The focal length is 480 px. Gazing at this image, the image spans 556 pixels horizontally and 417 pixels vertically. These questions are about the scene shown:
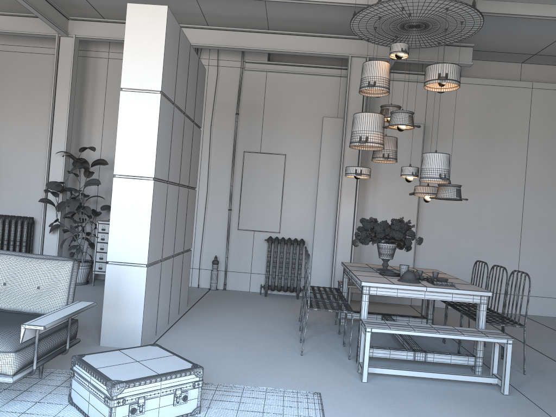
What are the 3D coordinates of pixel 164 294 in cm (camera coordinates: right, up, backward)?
(-124, -93, -524)

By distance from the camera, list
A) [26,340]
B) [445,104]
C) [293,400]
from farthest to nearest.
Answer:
1. [445,104]
2. [293,400]
3. [26,340]

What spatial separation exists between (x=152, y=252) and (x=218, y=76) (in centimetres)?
441

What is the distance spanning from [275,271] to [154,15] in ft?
14.6

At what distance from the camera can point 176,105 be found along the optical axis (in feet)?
16.9

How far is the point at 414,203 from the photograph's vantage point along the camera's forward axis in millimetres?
7886

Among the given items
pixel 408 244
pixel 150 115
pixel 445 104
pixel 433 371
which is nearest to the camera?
pixel 433 371

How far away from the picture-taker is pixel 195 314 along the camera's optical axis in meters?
6.12

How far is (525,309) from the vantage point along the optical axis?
7994 mm

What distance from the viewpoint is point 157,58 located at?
4.54m

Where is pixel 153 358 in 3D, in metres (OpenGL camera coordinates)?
(-0.86, -1.04, -3.34)

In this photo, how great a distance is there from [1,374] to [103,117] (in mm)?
6082

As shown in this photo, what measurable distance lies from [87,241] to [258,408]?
16.6 ft

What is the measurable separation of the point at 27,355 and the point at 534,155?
7.90 meters

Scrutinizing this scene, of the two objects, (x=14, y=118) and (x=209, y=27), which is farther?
(x=14, y=118)

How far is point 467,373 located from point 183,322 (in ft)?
10.3

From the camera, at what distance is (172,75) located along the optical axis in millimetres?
4905

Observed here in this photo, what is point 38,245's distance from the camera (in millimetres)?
8223

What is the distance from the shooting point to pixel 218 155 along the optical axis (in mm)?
8154

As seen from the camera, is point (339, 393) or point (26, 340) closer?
point (26, 340)

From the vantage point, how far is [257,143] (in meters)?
8.14

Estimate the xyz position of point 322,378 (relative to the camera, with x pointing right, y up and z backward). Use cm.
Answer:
(38, -145, -412)

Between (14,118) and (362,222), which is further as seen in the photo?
(14,118)
